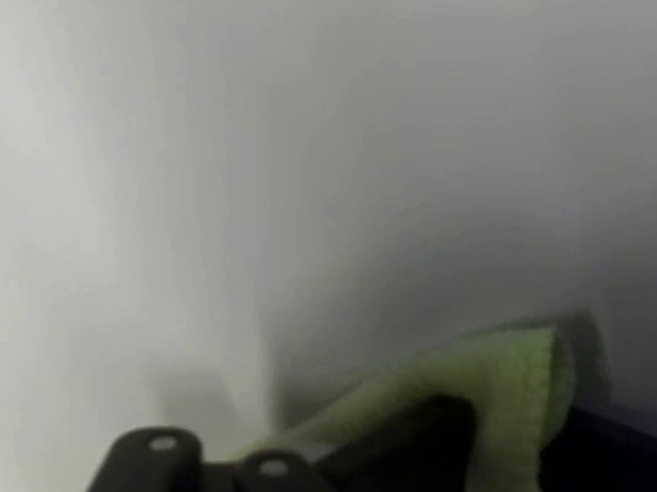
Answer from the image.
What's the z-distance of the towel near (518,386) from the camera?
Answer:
about 5.2 inches
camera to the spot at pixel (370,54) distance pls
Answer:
about 5.2 inches
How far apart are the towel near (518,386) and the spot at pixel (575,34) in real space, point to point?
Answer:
about 2.2 inches
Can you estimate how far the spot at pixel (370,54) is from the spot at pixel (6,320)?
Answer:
about 3.4 inches
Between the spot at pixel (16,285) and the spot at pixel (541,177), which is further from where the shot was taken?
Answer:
the spot at pixel (16,285)
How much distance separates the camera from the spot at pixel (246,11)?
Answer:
about 5.2 inches
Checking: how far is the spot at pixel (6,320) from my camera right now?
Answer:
about 6.2 inches
